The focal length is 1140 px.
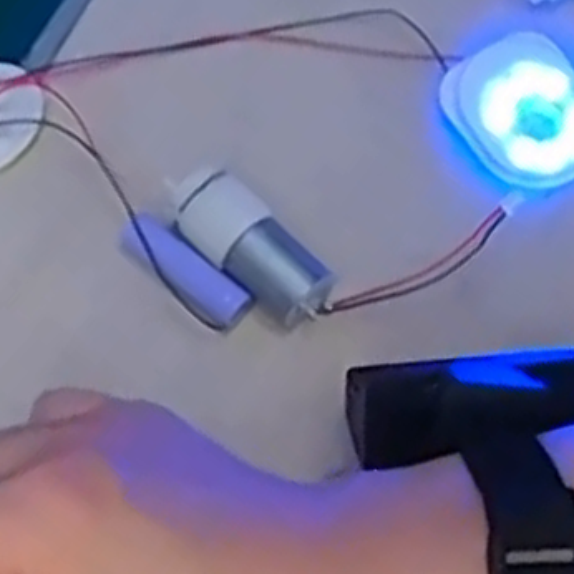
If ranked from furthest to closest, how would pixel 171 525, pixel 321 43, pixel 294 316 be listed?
pixel 321 43 → pixel 294 316 → pixel 171 525

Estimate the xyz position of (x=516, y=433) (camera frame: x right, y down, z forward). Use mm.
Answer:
(62, 40, 304)

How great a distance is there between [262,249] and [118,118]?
73 mm

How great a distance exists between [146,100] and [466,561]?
213 mm

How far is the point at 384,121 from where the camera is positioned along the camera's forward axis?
1.332 feet

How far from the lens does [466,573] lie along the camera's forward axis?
0.867ft

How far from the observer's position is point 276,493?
28.8 cm

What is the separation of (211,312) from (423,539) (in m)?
0.135

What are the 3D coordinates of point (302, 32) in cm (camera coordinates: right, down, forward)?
(0.6, -9.3, 41.5)

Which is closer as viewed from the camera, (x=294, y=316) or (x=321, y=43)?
(x=294, y=316)

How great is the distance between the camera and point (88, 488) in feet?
0.836

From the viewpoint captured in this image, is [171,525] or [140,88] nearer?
[171,525]

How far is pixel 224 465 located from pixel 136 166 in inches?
5.54

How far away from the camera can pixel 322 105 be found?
1.341 feet

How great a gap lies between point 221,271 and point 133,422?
0.103 metres

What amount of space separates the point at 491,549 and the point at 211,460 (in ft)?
0.246

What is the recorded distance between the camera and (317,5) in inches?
16.45

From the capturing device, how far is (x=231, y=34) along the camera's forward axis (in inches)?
16.34

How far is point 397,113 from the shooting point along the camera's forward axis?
1.334ft

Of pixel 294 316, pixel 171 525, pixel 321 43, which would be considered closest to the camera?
pixel 171 525

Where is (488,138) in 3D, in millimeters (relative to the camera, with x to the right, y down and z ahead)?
(71, -52, 396)

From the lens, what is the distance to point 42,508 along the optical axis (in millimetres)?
251
